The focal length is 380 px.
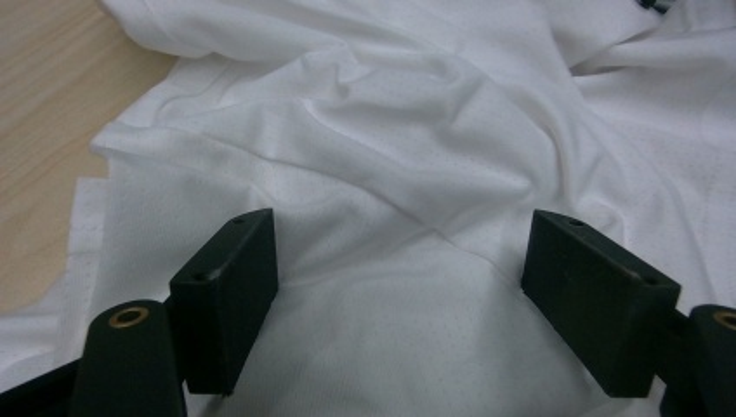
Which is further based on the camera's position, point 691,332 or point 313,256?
point 313,256

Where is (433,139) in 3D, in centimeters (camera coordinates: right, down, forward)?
(2.0, -2.1, 11.4)

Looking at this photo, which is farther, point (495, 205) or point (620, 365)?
point (495, 205)

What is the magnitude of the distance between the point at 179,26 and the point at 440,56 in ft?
0.261

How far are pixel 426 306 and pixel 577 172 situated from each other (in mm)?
63

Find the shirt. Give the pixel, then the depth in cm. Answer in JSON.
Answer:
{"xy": [391, 131], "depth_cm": 11.4}

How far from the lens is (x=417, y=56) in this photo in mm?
117

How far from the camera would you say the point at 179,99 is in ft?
0.408

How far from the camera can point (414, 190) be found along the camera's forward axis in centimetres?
10.1

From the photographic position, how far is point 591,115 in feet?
0.418

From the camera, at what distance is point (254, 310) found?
0.082m

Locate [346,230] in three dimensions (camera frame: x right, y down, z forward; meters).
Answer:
(-0.005, 0.006, 0.098)

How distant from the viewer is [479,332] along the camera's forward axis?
0.089 metres

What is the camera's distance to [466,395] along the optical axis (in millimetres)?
83

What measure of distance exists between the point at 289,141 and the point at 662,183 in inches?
4.40

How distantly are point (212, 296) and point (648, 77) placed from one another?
0.526ft

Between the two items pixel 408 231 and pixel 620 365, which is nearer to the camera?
pixel 620 365

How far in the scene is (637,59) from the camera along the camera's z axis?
134 millimetres
